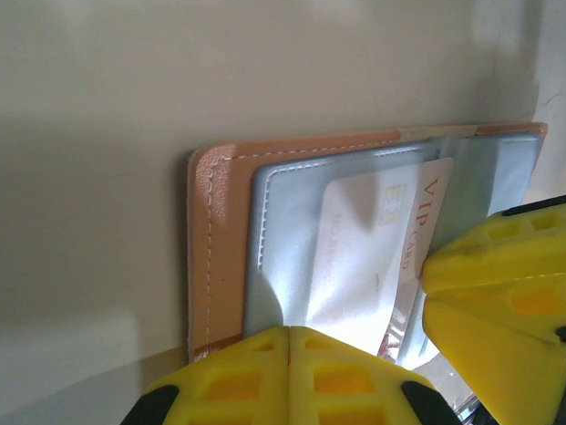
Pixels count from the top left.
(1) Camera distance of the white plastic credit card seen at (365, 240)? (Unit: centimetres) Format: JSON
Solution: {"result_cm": 9}
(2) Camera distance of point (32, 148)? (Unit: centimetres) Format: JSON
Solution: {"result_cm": 5}
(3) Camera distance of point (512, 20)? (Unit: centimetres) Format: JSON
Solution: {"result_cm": 11}
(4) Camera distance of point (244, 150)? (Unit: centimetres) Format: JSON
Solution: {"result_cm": 7}
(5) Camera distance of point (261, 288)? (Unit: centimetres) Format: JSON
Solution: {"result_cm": 8}
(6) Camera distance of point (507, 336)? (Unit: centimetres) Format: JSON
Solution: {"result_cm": 8}
